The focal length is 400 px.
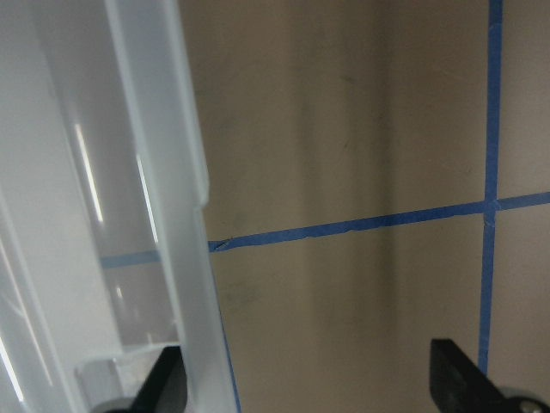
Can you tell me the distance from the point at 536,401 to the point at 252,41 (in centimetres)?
25.4

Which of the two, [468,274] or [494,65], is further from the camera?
[468,274]

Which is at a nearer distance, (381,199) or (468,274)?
(381,199)

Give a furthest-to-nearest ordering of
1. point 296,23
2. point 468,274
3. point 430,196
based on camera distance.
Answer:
point 468,274
point 430,196
point 296,23

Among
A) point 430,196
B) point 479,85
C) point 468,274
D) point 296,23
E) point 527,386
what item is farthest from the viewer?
point 527,386

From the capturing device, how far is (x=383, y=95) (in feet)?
0.963

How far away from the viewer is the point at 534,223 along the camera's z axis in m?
0.332

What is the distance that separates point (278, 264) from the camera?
331mm

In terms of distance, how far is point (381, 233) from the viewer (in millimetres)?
328

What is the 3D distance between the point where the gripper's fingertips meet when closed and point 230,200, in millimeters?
170

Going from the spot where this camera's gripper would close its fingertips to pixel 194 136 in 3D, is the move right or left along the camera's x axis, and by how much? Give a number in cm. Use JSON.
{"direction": "left", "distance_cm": 7.2}

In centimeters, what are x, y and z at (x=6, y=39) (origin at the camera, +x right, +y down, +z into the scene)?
(-18.0, -11.2, 26.4)

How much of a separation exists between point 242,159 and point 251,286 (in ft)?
0.354

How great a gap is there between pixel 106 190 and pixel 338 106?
0.184 meters

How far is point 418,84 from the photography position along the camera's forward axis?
292mm

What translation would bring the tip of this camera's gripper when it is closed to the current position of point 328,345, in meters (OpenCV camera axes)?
(0.035, 0.067, 0.199)

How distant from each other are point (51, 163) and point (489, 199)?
34.0 cm

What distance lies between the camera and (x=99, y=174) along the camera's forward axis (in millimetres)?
297

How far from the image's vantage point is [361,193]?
316mm

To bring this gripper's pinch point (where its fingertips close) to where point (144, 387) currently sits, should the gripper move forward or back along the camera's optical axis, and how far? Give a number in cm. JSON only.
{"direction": "back", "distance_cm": 4.4}

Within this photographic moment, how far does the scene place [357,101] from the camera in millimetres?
293

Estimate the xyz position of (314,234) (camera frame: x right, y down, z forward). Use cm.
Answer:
(3.0, 2.3, 32.5)

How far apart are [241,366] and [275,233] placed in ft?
0.434

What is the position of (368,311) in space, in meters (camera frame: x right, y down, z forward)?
(0.080, 0.092, 0.351)

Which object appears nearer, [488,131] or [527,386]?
[488,131]

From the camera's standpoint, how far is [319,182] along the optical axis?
1.022 feet

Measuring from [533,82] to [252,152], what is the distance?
8.49 inches
